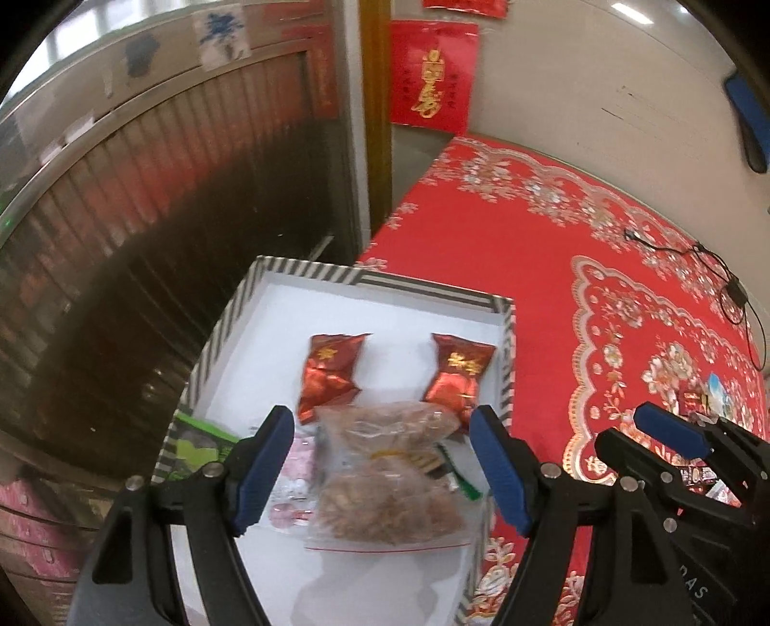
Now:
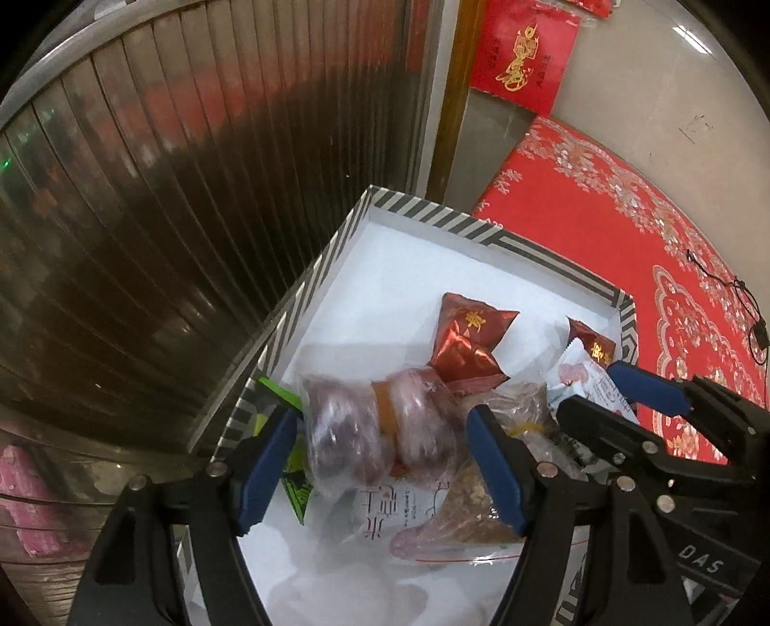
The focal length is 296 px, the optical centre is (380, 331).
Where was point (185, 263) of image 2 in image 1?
[148, 331]
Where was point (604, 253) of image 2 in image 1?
[504, 260]
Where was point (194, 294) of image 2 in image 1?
[159, 355]
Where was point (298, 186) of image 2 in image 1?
[232, 254]
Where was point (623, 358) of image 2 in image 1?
[505, 360]
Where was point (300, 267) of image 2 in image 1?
hidden
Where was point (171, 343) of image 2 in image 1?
[146, 395]
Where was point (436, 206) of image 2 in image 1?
[306, 262]
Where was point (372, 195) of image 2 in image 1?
[262, 263]
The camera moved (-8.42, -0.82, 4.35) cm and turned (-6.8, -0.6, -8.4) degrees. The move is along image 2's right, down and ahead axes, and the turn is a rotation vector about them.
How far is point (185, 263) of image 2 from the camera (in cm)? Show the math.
In image 1: (148, 331)
Lens distortion: too large to triangulate
Depth by eye ~ 21.5 cm
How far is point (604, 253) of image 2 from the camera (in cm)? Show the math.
In image 1: (504, 260)
Lens distortion: too large to triangulate
Depth by eye ~ 23.2 cm
